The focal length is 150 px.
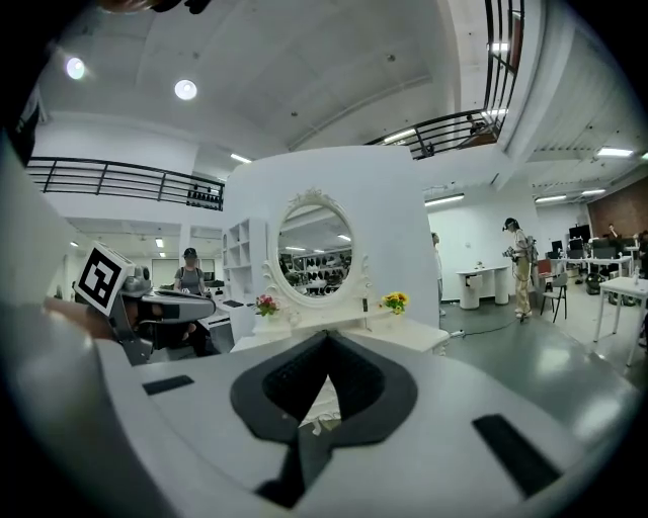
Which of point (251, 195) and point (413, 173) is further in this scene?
point (251, 195)

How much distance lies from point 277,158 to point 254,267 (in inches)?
64.03

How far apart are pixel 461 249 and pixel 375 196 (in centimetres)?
308.8

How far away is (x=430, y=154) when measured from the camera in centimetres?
225.0

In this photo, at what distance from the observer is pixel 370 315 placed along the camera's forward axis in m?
0.766

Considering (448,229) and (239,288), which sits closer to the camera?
(239,288)

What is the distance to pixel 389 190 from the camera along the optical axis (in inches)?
43.12

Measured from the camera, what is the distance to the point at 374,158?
1175mm

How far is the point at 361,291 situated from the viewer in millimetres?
886

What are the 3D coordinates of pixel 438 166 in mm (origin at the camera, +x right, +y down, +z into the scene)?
(2039, -1639, 2176)

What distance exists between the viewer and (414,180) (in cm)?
100.5

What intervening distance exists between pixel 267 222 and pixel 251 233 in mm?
270

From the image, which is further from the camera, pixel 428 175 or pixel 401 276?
pixel 428 175

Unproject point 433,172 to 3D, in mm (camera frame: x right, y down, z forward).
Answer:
(1980, -1555, 2281)

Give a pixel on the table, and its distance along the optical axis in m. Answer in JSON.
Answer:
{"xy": [406, 330], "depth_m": 0.672}

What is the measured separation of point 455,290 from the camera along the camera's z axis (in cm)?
281.3

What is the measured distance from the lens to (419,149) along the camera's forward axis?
2.306m

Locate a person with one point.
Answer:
(521, 253)

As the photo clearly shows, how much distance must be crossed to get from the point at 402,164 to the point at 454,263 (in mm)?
3031
